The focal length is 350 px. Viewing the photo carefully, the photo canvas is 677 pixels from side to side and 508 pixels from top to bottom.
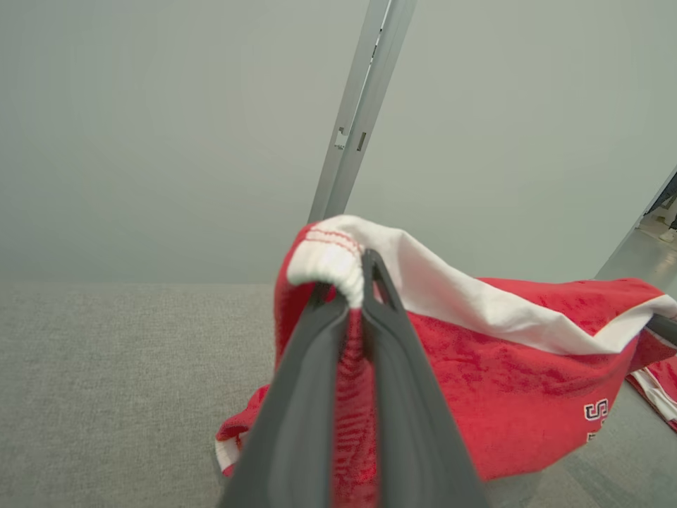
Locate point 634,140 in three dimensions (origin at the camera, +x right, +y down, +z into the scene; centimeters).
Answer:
(77.0, -29.4, 85.3)

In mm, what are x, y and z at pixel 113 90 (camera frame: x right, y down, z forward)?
(-305, -222, 446)

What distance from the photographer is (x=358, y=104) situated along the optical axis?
574 mm

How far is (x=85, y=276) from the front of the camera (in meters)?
0.569

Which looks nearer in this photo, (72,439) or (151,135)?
(72,439)

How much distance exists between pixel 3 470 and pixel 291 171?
1.675 ft

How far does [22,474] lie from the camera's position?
0.560ft

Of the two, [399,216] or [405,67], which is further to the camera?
[399,216]

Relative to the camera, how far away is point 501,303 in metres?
0.165

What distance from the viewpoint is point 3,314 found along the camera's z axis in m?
0.253

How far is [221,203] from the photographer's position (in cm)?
58.5

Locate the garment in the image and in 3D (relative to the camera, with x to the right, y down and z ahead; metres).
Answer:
[520, 367], at (0.095, 0.059, 0.178)

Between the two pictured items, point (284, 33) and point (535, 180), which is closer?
point (284, 33)

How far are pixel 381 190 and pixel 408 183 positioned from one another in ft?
0.201

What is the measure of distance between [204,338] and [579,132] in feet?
2.988

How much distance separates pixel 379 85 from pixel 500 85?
25.6 centimetres

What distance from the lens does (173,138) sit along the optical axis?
50.3cm

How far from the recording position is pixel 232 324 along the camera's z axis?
31.1cm
